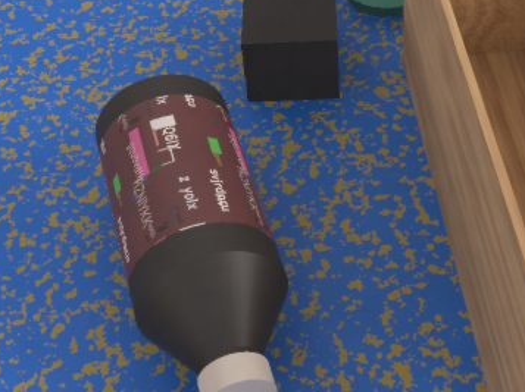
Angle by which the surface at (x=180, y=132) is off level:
9 deg
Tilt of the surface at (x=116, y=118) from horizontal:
39 deg
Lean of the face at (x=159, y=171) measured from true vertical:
76 deg
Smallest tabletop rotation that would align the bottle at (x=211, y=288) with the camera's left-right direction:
75 deg
